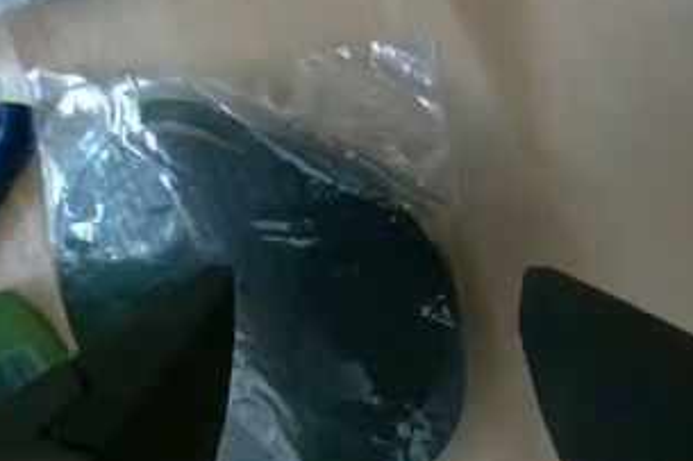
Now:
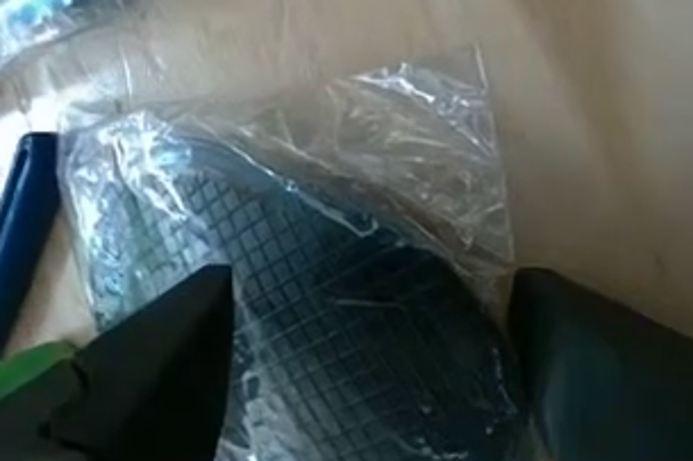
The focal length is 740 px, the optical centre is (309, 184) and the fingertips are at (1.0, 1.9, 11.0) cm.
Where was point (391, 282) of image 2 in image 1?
[355, 224]
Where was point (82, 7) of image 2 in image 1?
out of view
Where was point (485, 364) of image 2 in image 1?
[431, 291]
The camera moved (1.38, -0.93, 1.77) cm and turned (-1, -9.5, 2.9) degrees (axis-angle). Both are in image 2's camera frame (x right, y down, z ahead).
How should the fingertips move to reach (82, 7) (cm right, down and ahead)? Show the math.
In image 1: out of view, so can't triangulate
Depth by eye ≈ 13.6 cm
Right of the camera = (x - centre x) * depth / focal length = (82 - 309) * 13.6 / 740 = -4.2 cm
Down from the camera = (y - centre y) * depth / focal length = (7 - 184) * 13.6 / 740 = -3.3 cm
From the fingertips = (right, down, depth) - fingertips = (-4.2, -3.3, 13.6) - (1.0, 1.9, 11.0) = (-5.2, -5.2, 2.6) cm
Would the fingertips close on that exact spot? no
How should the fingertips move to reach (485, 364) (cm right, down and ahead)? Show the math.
In image 1: (431, 291)
Lens distortion: small
Corrected for the turn = (431, 291) rotated by (1, 9.5, -2.9) degrees = (567, 272)
Disparity in y = 272 - 364 = -92 px
Pixels from centre = 272 - 184 = 88 px
Depth = (focal length * move down - pixels from centre * move ahead) / disparity = (740 * (-0.93) - 88 * 1.77) / (-92) = (-688.2 - 155.76) / (-92) = -843.96 / (-92) = 9.2 cm
Right of the camera = (x - centre x) * depth / focal length = (485 - 309) * 9.2 / 740 = 2.2 cm
Down from the camera = (y - centre y) * depth / focal length = (364 - 184) * 9.2 / 740 = 2.2 cm
From the fingertips = (right, down, depth) - fingertips = (2.2, 2.2, 9.2) - (1.0, 1.9, 11.0) = (1.2, 0.3, -1.8) cm
Would the fingertips close on that exact spot? yes
